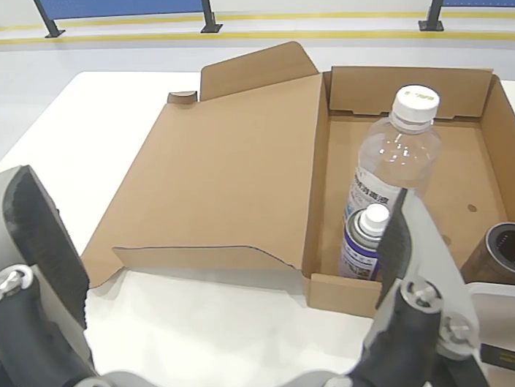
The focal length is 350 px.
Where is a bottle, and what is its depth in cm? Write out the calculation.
Pixel: (399, 151)
Endpoints: (362, 143), (432, 170)
Apparent span = √((432 − 362)² + (170 − 143)²) = 75 px
Physical span ≈ 5.7 cm
Distance from the camera = focal length × physical span ÷ apparent span = 350 × 5.7 ÷ 75 = 26.6 cm
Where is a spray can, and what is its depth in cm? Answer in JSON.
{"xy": [363, 228], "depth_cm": 27.8}
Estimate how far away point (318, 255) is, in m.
0.375
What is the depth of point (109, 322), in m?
0.367
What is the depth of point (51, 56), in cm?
263.4
